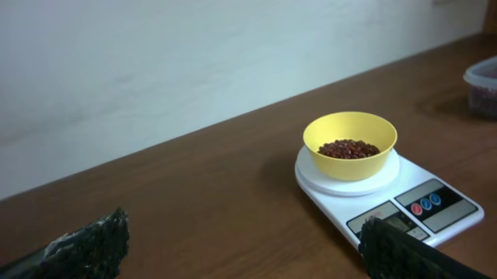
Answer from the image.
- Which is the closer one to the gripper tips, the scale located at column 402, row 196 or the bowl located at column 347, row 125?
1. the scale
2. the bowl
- 1
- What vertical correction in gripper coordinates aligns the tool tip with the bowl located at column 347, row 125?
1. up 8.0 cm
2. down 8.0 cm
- 2
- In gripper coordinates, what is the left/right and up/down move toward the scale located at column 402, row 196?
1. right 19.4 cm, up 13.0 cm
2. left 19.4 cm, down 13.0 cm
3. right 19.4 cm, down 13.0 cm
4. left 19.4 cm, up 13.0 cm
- 3
